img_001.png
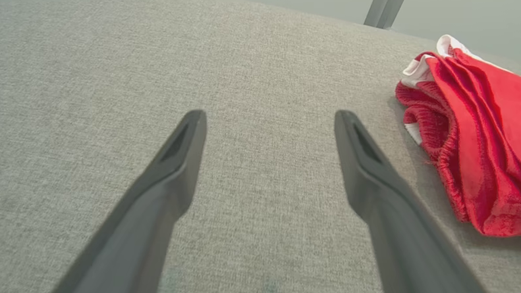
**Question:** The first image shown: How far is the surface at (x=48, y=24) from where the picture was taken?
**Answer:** about 26.9 cm

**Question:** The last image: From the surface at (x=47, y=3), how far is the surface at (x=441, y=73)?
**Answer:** about 35.5 cm

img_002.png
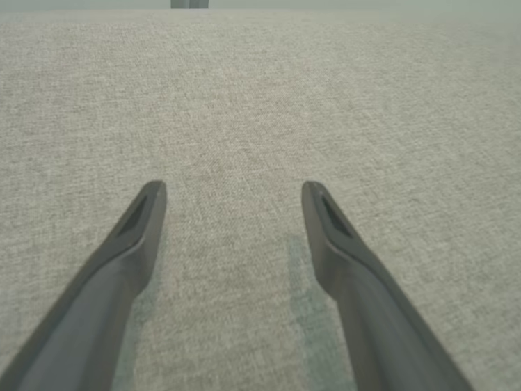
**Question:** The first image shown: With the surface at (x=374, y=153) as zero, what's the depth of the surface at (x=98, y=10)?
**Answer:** about 20.6 cm

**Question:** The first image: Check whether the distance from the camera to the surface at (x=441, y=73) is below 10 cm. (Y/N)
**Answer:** N

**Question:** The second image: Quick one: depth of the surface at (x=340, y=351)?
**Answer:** about 9.6 cm

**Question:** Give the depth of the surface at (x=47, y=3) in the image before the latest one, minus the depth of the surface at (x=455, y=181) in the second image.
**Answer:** 14.4 cm

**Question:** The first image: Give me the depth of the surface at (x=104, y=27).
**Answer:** about 27.6 cm

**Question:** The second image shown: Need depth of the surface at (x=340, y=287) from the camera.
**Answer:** about 8.7 cm

